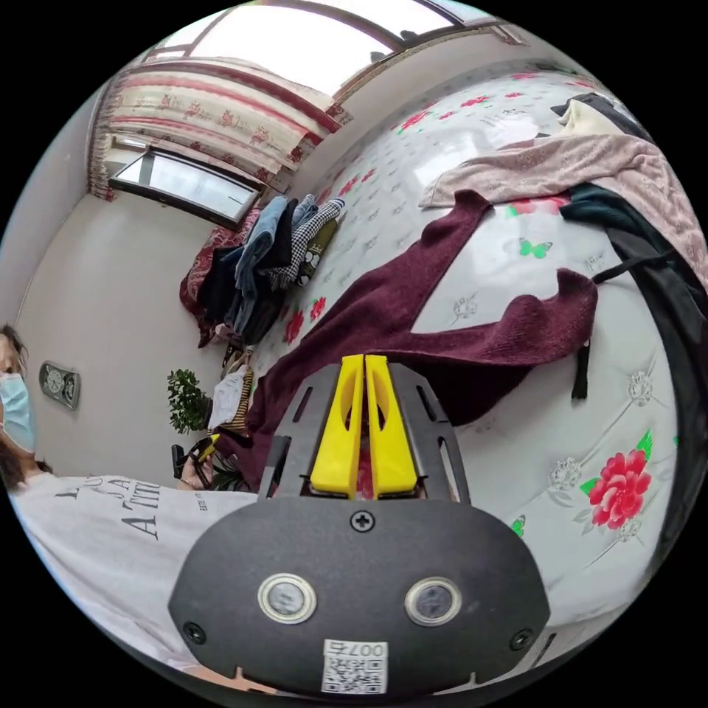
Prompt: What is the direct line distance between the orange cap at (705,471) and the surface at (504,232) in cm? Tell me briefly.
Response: I don't see an orange cap.

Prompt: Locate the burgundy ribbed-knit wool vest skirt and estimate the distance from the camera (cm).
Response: (412,309), 29.2 cm

